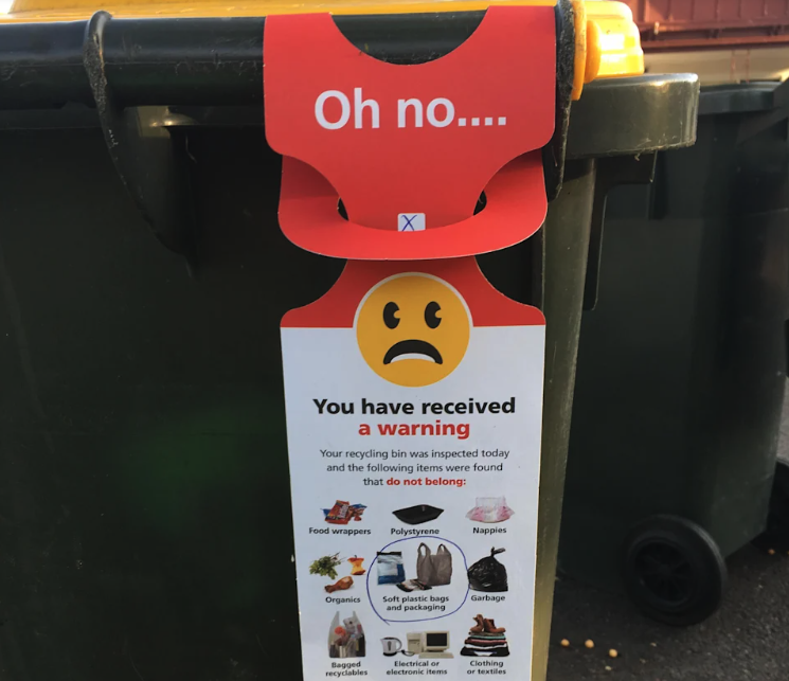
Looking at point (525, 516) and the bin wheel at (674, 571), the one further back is the bin wheel at (674, 571).
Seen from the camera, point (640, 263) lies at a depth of 179.4 cm.
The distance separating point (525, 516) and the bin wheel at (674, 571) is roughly 101.1 cm.
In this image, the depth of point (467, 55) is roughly 90.5 cm.
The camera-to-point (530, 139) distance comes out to 91.3 cm.
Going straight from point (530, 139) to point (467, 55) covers 8.6 cm.
